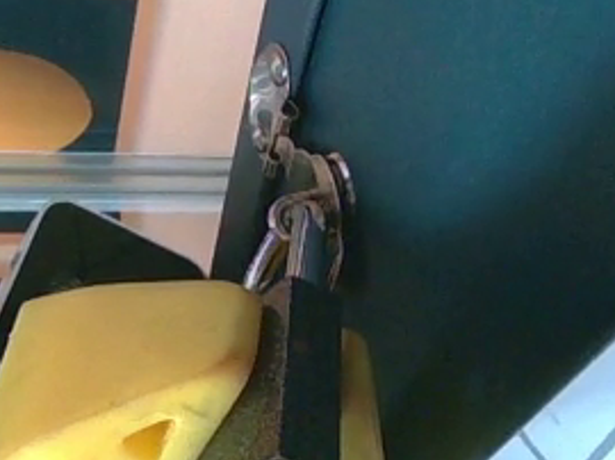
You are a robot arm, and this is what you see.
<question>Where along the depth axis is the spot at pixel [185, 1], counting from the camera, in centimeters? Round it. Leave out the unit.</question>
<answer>65</answer>
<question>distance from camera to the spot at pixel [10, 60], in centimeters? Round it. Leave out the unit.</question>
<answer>68</answer>
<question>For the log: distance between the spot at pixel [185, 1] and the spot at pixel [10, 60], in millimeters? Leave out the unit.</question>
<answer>147</answer>
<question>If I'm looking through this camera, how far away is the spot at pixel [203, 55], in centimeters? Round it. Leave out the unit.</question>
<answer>70</answer>
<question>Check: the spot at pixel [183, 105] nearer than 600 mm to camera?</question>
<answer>nope</answer>
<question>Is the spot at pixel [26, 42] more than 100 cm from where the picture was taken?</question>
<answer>nope</answer>
